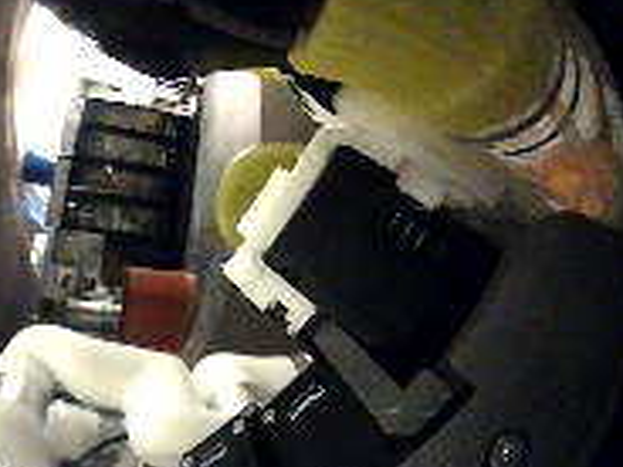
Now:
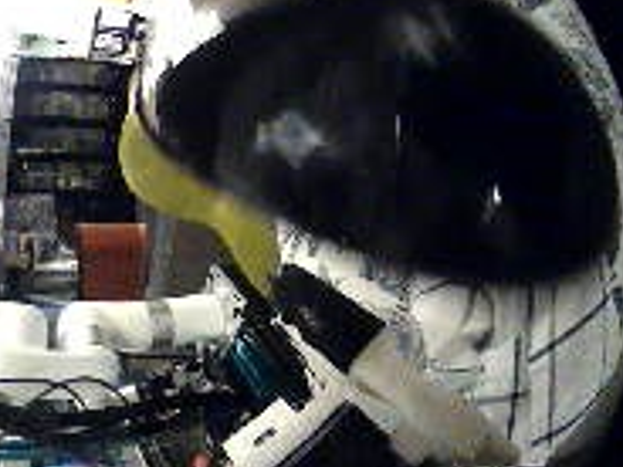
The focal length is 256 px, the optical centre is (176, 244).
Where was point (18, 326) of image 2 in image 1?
[177, 383]
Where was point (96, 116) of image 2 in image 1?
[153, 164]
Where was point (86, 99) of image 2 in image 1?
[143, 146]
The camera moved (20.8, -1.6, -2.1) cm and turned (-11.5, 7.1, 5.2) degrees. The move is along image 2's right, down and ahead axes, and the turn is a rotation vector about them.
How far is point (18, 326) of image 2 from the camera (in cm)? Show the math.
Match in image 1: (177, 383)
Lens distortion: too large to triangulate
Depth ≈ 33.4 cm
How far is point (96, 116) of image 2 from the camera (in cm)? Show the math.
Match in image 1: (153, 164)
Lens distortion: too large to triangulate
Depth ≈ 332.4 cm
